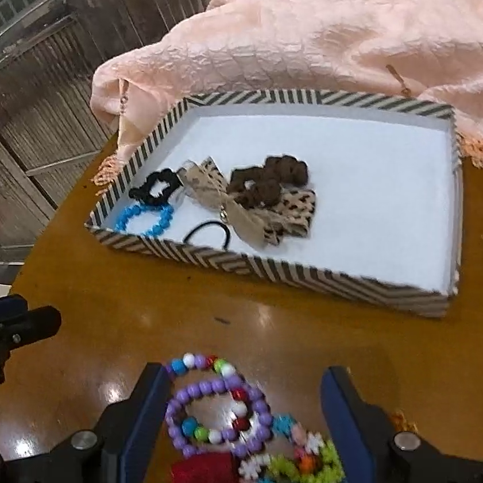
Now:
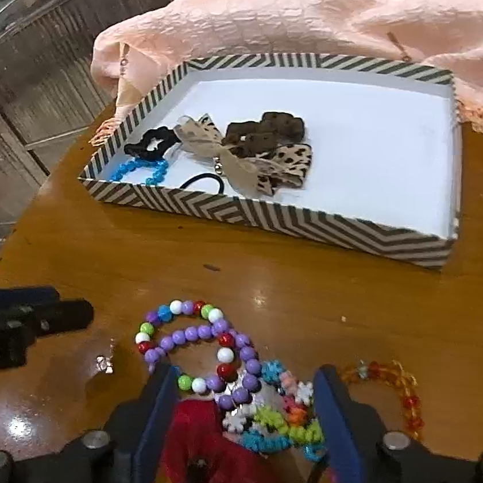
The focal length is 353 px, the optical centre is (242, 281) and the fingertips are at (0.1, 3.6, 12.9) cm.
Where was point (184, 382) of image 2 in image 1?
[200, 433]
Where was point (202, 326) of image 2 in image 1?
[216, 381]
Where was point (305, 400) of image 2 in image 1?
[314, 450]
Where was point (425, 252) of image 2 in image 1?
[427, 305]
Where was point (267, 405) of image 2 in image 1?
[280, 454]
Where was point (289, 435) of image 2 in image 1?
[300, 482]
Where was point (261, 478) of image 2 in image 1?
out of view
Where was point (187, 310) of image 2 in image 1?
[200, 364]
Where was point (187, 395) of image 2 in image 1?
[204, 445]
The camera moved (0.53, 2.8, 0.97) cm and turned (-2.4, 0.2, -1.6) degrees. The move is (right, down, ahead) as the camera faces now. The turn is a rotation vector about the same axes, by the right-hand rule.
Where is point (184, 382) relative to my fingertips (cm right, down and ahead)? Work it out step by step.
Match in image 1: (200, 433)
Lens distortion: too large to triangulate
Estimated depth ≈ 20.6 cm
Right of the camera ≈ -3.5 cm
Down from the camera ≈ 6.1 cm
From the fingertips = (right, down, depth) − fingertips = (-3.5, 6.1, 20.6) − (0.1, 3.6, 12.9) = (-3.6, 2.5, 7.7) cm
Would closing now pinch that exact spot? no
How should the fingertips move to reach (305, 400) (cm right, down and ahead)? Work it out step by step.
Match in image 1: (314, 450)
Lens distortion: too large to triangulate
Estimated depth ≈ 17.9 cm
Right of the camera ≈ 3.4 cm
Down from the camera ≈ 6.4 cm
From the fingertips = (right, down, depth) − fingertips = (3.4, 6.4, 17.9) − (0.1, 3.6, 12.9) = (3.3, 2.8, 5.0) cm
Would closing now pinch that exact spot? no
